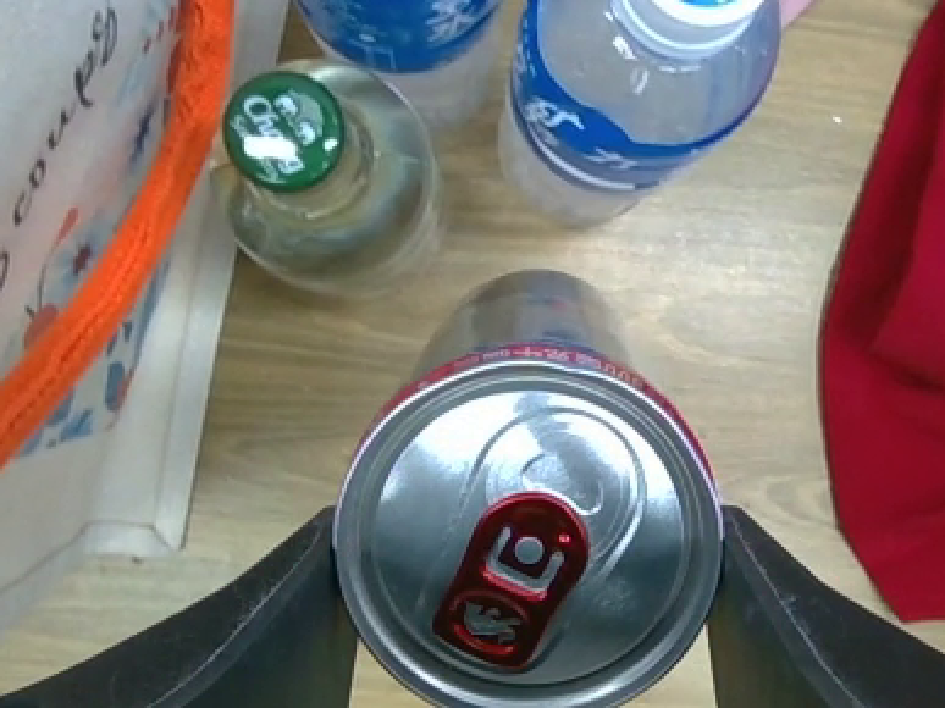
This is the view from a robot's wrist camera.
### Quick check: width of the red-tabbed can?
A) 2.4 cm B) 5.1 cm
B

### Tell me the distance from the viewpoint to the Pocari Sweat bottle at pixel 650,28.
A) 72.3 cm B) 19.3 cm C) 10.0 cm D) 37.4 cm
B

